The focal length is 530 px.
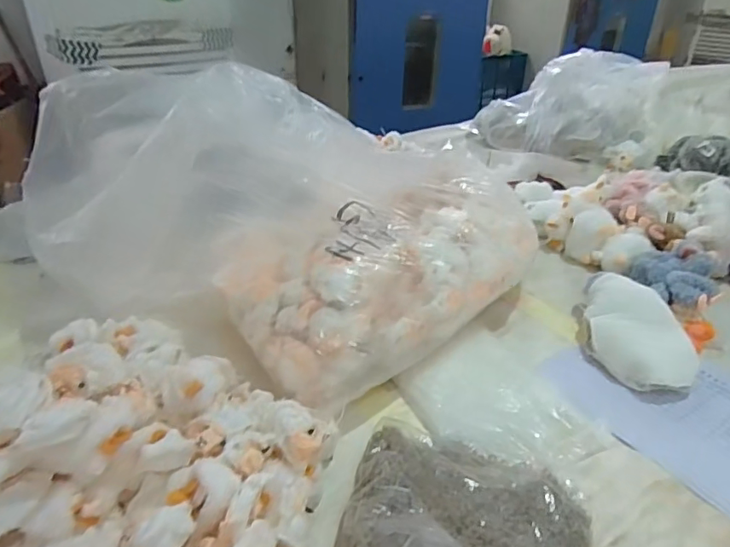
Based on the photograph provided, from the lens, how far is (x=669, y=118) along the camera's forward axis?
1.499 m

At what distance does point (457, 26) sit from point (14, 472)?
2403 millimetres

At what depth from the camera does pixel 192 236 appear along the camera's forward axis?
0.692m

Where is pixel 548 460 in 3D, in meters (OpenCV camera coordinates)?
(0.189, 0.192, 0.527)

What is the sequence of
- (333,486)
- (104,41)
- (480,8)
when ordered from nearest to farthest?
1. (333,486)
2. (104,41)
3. (480,8)

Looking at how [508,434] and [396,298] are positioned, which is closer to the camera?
[508,434]

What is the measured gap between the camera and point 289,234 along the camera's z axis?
767mm

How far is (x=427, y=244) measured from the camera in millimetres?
638

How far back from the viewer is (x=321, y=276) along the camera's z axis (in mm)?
581

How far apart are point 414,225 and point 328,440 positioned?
29.4cm

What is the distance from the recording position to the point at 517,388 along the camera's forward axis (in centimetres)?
60.2

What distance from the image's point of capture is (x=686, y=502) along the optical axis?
1.569 feet

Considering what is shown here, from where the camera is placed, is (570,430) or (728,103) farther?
(728,103)

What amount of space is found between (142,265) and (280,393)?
251mm

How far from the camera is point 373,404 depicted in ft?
1.983

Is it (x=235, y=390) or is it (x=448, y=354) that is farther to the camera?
(x=448, y=354)

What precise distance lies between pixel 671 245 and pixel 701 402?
0.306 m

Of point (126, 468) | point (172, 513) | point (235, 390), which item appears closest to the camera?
point (172, 513)

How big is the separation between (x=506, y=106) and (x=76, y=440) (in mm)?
1194

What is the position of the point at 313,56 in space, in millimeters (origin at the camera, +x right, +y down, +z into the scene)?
(-240, -1031, 2538)

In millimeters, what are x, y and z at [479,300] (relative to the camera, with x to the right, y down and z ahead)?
(143, 34, 648)

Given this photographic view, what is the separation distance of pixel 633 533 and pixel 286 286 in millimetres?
417

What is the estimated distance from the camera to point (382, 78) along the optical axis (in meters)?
2.294
